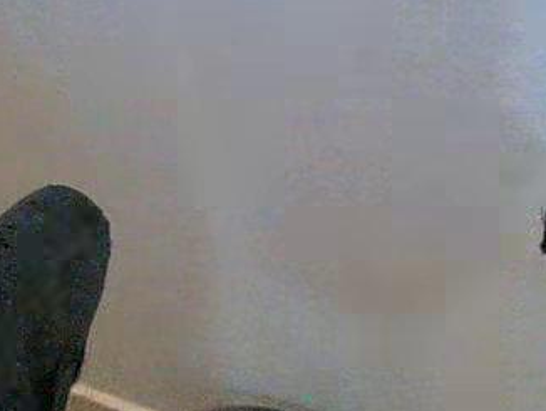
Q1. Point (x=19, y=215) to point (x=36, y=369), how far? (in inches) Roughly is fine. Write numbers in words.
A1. One inch

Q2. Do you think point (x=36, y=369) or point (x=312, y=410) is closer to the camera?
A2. Point (x=36, y=369)

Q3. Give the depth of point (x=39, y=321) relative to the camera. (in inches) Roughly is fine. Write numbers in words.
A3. Three inches

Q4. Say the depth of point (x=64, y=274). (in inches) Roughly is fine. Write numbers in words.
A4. Three inches

